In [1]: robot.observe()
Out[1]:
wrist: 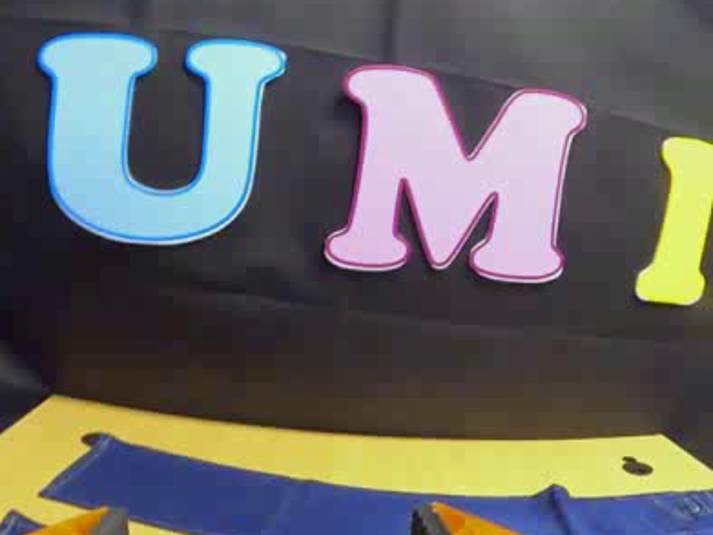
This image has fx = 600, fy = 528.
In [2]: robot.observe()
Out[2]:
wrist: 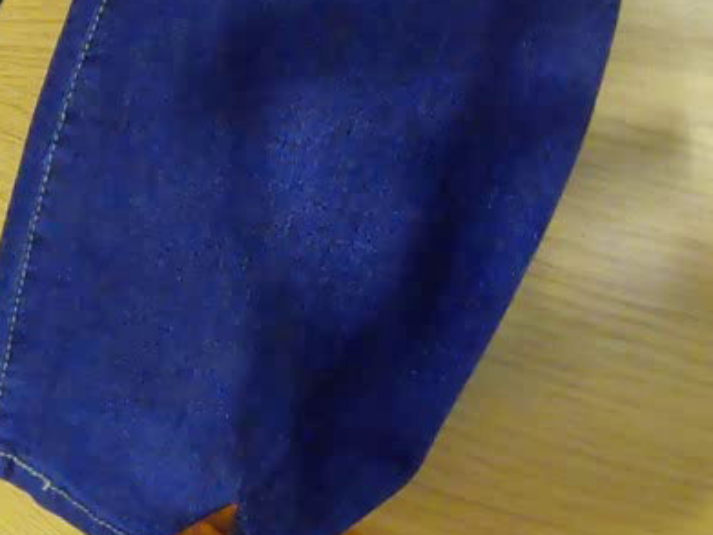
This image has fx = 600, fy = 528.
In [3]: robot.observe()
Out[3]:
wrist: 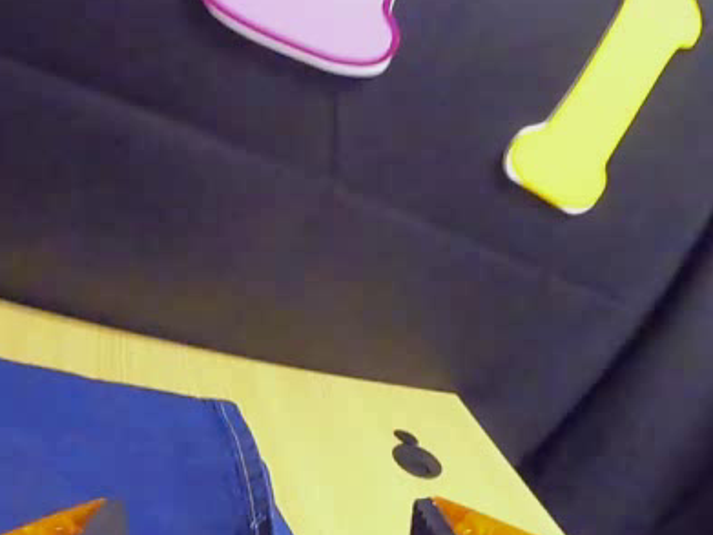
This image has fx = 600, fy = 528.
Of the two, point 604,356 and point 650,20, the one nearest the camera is point 650,20.
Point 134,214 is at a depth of 441 mm.
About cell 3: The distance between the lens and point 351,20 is 375 mm.
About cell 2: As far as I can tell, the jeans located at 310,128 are 132 mm from the camera.
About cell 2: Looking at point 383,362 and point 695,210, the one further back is point 383,362.
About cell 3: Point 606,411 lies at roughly 743 mm from the camera.
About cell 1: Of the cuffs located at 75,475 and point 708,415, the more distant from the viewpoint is point 708,415.
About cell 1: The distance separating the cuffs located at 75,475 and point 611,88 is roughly 1025 mm.
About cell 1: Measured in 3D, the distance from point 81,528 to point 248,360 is 739 mm.
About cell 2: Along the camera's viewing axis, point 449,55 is 121 mm out.
